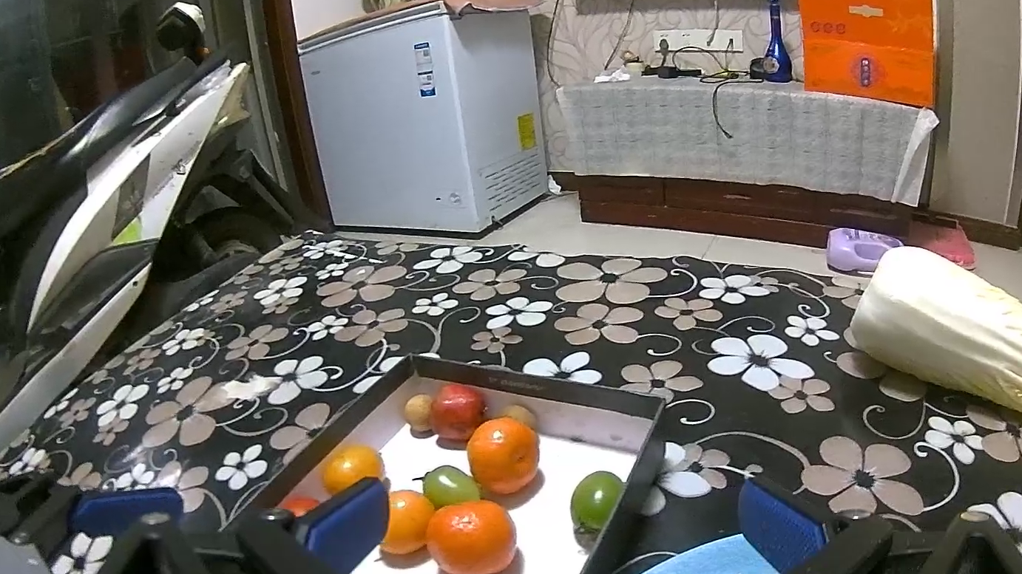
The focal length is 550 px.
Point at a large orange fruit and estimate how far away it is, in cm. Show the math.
Location: (504, 449)
Edge pixels: (502, 417), (502, 494)
Size in pixels = 494 − 417 = 77 px
Actual size ≈ 4.0 cm
Depth = focal length × actual size / size in pixels = 550 × 4.0 / 77 = 28.6 cm
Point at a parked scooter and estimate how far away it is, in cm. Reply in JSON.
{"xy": [114, 226], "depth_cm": 80.0}
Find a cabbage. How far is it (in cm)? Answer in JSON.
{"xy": [935, 323], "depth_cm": 29.1}
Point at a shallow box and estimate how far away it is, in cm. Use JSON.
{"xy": [591, 425], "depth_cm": 31.0}
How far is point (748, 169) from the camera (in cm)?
157.5
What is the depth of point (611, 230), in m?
1.877
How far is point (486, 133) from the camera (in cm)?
184.0
